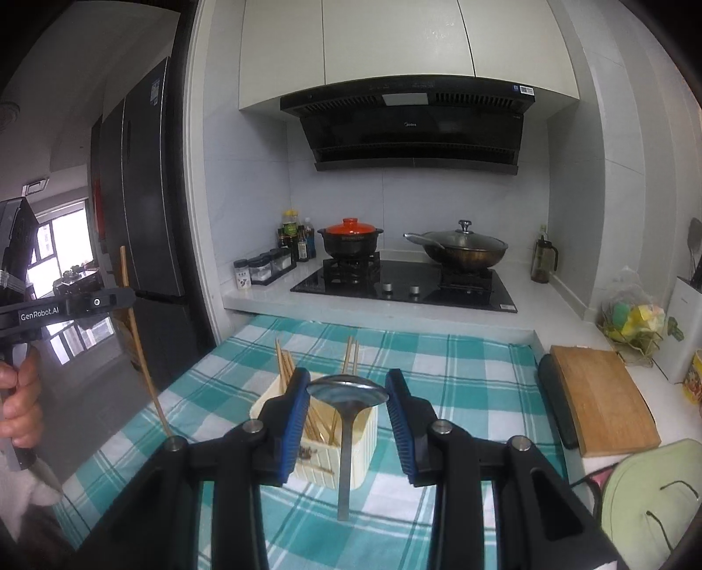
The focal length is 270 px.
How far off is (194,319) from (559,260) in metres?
1.454

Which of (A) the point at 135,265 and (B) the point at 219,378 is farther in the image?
(A) the point at 135,265

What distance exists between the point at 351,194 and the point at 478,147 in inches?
23.99

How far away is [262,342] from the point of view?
0.724 m

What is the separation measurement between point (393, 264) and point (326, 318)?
481mm

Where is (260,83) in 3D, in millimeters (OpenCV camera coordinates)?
(-326, -835, 728)

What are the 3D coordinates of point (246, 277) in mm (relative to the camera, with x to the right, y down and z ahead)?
(-360, -94, 927)

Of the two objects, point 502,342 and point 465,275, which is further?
point 465,275

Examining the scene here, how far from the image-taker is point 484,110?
0.680 metres

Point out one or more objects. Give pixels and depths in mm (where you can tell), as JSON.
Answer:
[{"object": "green bag", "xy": [650, 496]}, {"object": "cream utensil holder", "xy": [358, 456], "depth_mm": 297}, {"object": "metal spoon", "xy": [347, 395]}, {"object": "lidded wok", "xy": [461, 250], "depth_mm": 746}, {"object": "orange-lidded pot", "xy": [350, 241], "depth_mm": 925}, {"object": "teal checked cloth", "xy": [461, 373], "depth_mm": 557}]

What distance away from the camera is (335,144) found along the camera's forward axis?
0.970 meters

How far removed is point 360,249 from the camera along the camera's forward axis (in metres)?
0.949

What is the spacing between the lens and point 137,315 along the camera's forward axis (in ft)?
3.846

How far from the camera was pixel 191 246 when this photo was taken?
0.788m

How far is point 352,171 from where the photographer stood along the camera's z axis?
1136 mm

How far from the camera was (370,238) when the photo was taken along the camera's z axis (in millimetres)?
942

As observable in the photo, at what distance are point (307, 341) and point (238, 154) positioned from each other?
30.04 inches

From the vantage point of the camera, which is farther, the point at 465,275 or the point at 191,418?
the point at 465,275
